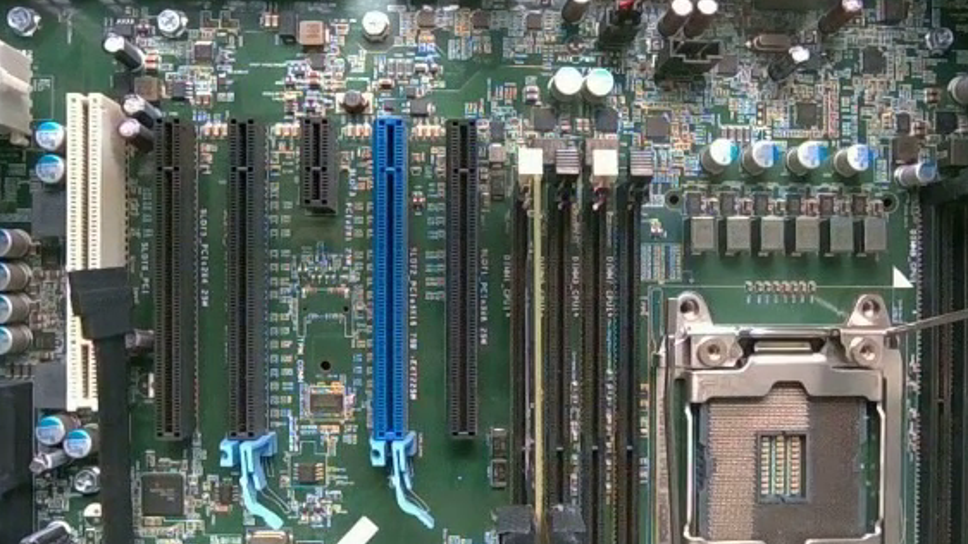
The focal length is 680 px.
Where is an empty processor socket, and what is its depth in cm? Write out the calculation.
Location: (789, 462)
Edge pixels: (684, 461), (899, 456)
Size in the image = sqrt((899 - 684)^2 + (461 - 456)^2) = 215 px
True size ≈ 6.7 cm
Distance = focal length * true size / size in the image = 680 * 6.7 / 215 = 21.2 cm
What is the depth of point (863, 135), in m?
0.205
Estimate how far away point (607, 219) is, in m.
0.198
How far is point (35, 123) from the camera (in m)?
0.193
